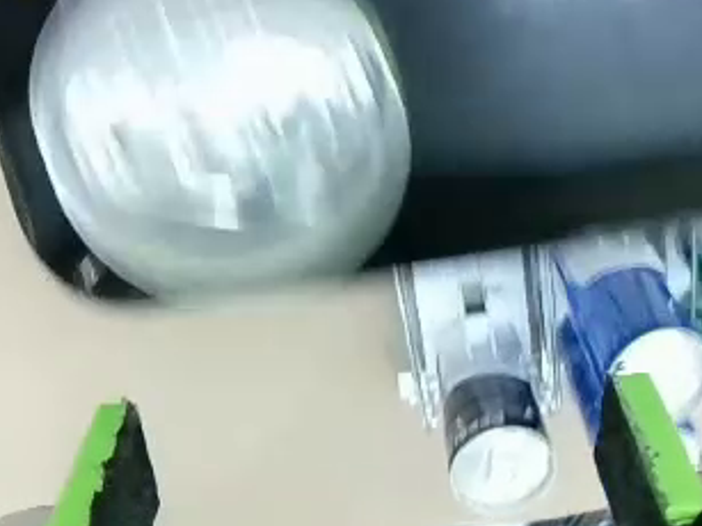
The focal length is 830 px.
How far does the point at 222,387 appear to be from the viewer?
20.77 inches

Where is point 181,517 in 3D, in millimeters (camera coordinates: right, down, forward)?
(-121, 188, 580)

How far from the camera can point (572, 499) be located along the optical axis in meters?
0.56

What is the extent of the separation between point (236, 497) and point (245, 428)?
6.3cm

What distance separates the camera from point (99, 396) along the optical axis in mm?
535

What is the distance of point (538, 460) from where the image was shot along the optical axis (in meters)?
0.39

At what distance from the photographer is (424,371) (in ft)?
1.68

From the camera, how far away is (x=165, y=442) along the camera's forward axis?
21.65 inches

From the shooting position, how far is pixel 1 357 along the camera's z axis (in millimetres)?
526

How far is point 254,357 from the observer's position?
0.52 m

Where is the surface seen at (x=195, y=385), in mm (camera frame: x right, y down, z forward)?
(-100, 80, 528)

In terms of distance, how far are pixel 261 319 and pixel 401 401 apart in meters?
0.10

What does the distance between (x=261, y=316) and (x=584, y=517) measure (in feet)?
1.35

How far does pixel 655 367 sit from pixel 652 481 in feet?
0.84

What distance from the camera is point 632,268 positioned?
1.291 ft

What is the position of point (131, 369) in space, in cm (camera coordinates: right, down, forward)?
(-14.2, 7.1, 52.4)

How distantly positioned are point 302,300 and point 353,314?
32 millimetres
